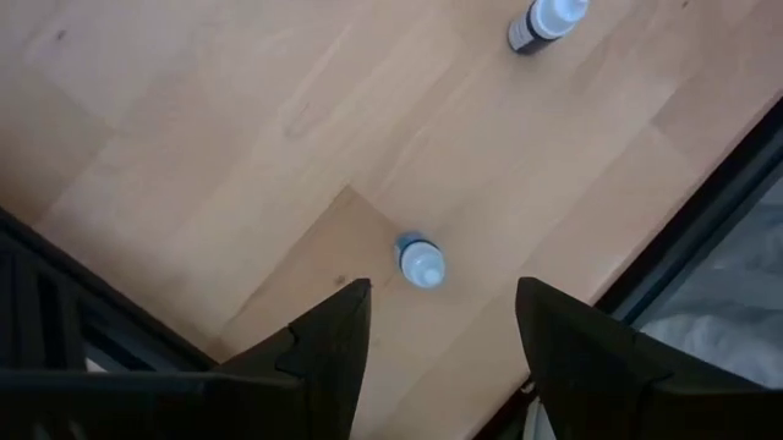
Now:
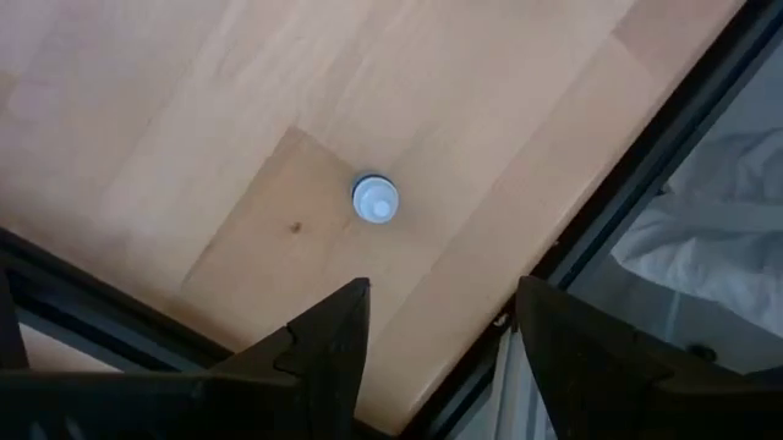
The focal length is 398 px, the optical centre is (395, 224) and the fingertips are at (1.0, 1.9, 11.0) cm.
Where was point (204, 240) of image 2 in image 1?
[253, 286]
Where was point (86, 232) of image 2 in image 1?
[149, 270]
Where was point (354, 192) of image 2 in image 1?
[402, 254]
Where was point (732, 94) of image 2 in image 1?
[769, 182]
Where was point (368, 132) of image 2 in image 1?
[417, 197]
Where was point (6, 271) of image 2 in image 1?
[76, 302]
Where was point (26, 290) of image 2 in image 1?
[94, 324]
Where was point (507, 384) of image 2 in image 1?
out of view
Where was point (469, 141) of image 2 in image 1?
[509, 212]
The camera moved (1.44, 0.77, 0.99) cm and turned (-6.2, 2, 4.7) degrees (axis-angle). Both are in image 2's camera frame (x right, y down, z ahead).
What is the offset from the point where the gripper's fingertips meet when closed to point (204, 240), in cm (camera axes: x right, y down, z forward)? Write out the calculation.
Same point in image 1: (253, 286)
Lens distortion: small
Without the rotation = (253, 286) rotated by (6.2, -2, -4.7) degrees = (243, 255)
Disparity in x = 243 - 204 = 39 px
Pixels from centre = 243 - 395 = -152 px
Depth = (focal length × move right - pixels from centre × move ahead) / disparity = (398 × 1.44 - (-152) × 0.99) / 39 = (573.12 - (-150.48)) / 39 = 723.6 / 39 = 18.6 cm
Right of the camera = (x - centre x) × depth / focal length = (204 - 395) × 18.6 / 398 = -8.9 cm
Down from the camera = (y - centre y) × depth / focal length = (240 - 224) × 18.6 / 398 = 0.7 cm
Offset = (right, down, depth) - fingertips = (-8.9, 0.7, 18.6) - (1.0, 1.9, 11.0) = (-9.9, -1.2, 7.6) cm
Would closing now pinch that exact spot? no
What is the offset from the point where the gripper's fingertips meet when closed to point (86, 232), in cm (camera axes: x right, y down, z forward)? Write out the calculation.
Same point in image 1: (149, 270)
Lens distortion: small
Without the rotation = (149, 270) rotated by (6.2, -2, -4.7) degrees = (135, 248)
Disparity in x = 135 - 86 = 49 px
Pixels from centre = 135 - 395 = -260 px
Depth = (focal length × move right - pixels from centre × move ahead) / disparity = (398 × 1.44 - (-260) × 0.99) / 49 = (573.12 - (-257.4)) / 49 = 830.52 / 49 = 16.9 cm
Right of the camera ≈ -13.3 cm
Down from the camera ≈ 0.4 cm
Offset = (right, down, depth) - fingertips = (-13.3, 0.4, 16.9) - (1.0, 1.9, 11.0) = (-14.3, -1.5, 5.9) cm
Would closing now pinch that exact spot? no
